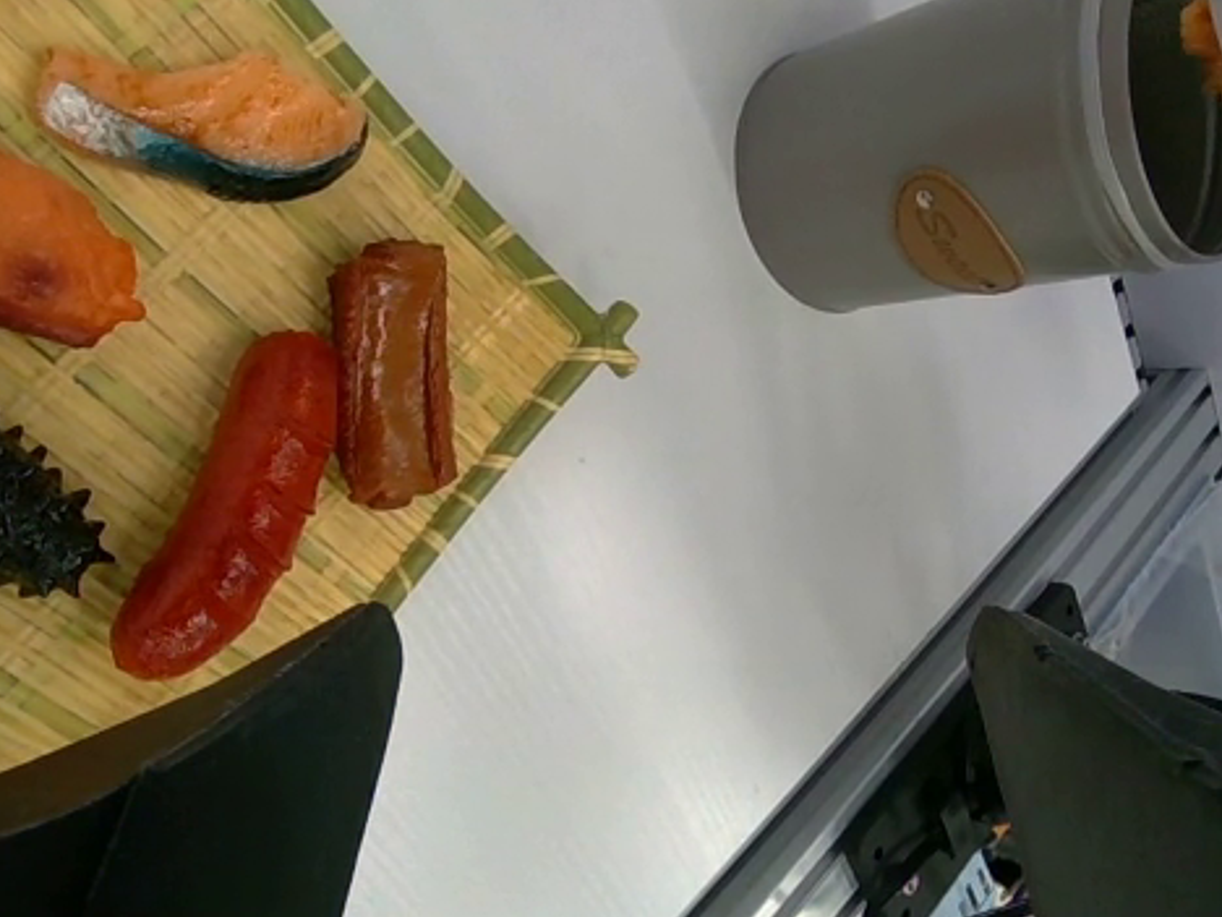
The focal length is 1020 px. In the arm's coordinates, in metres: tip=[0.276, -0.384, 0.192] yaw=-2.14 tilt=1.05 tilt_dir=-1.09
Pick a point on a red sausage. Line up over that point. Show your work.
Red sausage: at (233, 539)
Going straight down, the gripper lands at: (282, 564)
Error right in the picture ~ -0.020 m
Error up in the picture ~ 0.009 m
Picture right, in the arm's axes = (cos(yaw), sin(yaw)) = (cos(-2.14), sin(-2.14)) = (-0.539, -0.842)
Picture up, in the arm's axes = (-sin(yaw), cos(yaw)) = (0.842, -0.539)
Move = error right * picture right + error up * picture up = -0.020 * (-0.539, -0.842) + 0.009 * (0.842, -0.539) = (0.018, 0.012) m
Target = tip + move = (0.276, -0.384) + (0.018, 0.012) = (0.294, -0.372) m
Distance to move = sqrt(0.018**2 + 0.012**2) = 0.022 m
Lined up before moving (within 0.02 m)? 0.022 >= 0.02, so no
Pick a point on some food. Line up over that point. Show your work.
Food: at (390, 291)
Going straight down, the gripper lands at: (282, 564)
Error right in the picture ~ 0.020 m
Error up in the picture ~ 0.075 m
Picture right, in the arm's axes = (cos(yaw), sin(yaw)) = (cos(-2.14), sin(-2.14)) = (-0.539, -0.842)
Picture up, in the arm's axes = (-sin(yaw), cos(yaw)) = (0.842, -0.539)
Move = error right * picture right + error up * picture up = 0.020 * (-0.539, -0.842) + 0.075 * (0.842, -0.539) = (0.052, -0.057) m
Target = tip + move = (0.276, -0.384) + (0.052, -0.057) = (0.328, -0.441) m
Distance to move = sqrt(0.052**2 + (-0.057)**2) = 0.077 m
Lined up before moving (within 0.02 m)? 0.077 >= 0.02, so no
